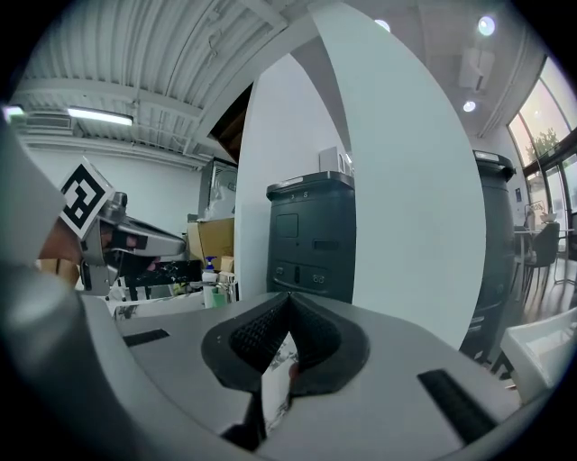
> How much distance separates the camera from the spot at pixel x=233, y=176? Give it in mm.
1805 mm from the camera.
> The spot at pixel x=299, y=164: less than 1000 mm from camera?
no
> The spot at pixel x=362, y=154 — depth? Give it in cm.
Around 21.0 cm.
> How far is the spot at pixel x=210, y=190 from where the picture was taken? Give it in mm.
1553 mm.
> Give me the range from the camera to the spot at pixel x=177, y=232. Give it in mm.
Around 2739 mm.
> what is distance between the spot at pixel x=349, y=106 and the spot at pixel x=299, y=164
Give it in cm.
It's about 128.1 cm.
